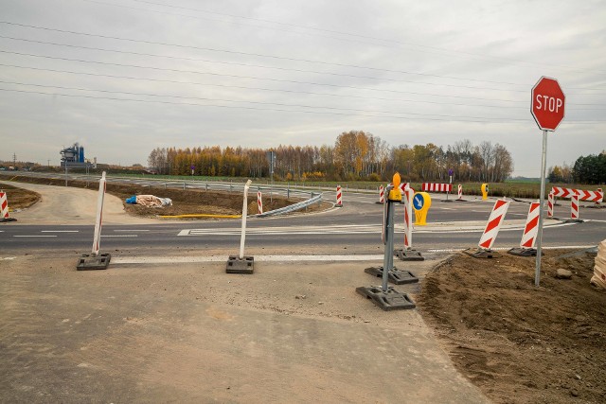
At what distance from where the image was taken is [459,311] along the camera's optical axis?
546 centimetres

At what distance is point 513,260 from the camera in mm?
8719

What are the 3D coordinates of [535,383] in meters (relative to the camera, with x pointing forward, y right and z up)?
(3.67, 2.16, -1.69)

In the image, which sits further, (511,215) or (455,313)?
(511,215)

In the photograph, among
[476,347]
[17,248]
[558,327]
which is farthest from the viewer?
[17,248]

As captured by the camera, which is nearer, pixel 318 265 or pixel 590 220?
pixel 318 265

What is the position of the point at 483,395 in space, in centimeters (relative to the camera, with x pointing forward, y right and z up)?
(343, 157, -169)

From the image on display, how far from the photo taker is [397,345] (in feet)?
14.2

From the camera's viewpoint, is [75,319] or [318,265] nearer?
[75,319]

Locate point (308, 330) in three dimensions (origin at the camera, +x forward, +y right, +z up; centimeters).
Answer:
(463, 6, -151)

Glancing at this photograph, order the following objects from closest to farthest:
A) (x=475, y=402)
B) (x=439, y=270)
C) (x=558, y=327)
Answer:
(x=475, y=402)
(x=558, y=327)
(x=439, y=270)

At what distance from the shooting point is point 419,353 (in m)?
4.19

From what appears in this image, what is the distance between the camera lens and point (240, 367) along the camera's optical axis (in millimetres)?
3697

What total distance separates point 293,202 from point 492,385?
26.0m

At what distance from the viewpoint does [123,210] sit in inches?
877

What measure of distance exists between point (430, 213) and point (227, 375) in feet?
63.8

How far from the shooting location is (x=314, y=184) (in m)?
66.3

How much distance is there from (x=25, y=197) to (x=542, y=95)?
34.7 meters

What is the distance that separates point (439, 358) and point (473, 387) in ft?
1.82

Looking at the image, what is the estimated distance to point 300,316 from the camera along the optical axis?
5.07 m

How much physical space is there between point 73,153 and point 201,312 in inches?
3169

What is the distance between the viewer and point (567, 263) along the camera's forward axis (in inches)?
350

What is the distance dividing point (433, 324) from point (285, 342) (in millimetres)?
1983
